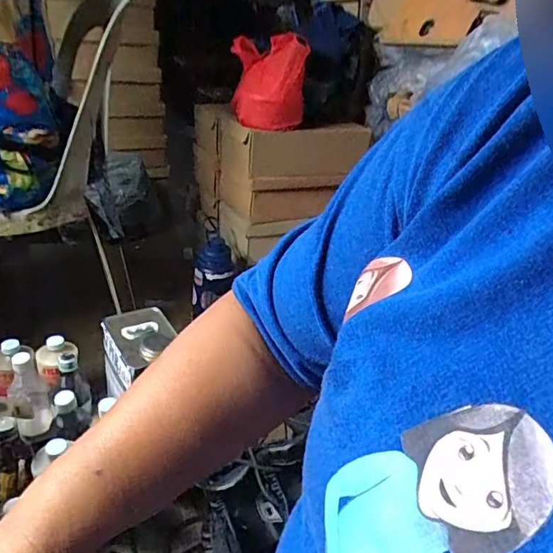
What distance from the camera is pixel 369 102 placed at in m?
1.201

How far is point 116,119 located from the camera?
1650mm

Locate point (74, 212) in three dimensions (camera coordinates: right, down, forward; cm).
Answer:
(-37.4, -11.8, 92.2)

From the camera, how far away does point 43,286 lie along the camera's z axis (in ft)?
4.790

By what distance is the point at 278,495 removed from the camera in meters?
0.599

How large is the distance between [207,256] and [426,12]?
25.51 inches

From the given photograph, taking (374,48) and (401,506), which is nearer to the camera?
(401,506)

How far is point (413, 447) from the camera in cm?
16.4

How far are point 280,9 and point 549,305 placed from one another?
242.4 cm

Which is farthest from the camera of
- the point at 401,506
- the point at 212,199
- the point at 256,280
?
the point at 212,199

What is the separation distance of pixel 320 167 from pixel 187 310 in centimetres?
48.9

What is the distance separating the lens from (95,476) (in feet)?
0.879

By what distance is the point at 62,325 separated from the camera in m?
1.528

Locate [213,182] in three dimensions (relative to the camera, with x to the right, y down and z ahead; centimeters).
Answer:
(-16.4, -24.4, 129.8)

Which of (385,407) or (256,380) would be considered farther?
(256,380)

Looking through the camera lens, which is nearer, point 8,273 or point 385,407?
point 385,407

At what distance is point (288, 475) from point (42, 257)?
3.670ft

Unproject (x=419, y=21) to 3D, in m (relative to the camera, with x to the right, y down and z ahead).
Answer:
(0.278, -0.495, 0.968)

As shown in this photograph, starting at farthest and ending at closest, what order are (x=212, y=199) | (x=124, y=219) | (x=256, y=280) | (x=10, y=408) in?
(x=124, y=219)
(x=212, y=199)
(x=10, y=408)
(x=256, y=280)

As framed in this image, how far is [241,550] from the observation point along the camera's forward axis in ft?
2.035

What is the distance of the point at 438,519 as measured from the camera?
149 mm

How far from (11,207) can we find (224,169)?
1.706 feet

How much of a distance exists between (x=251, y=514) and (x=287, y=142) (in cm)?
75.0
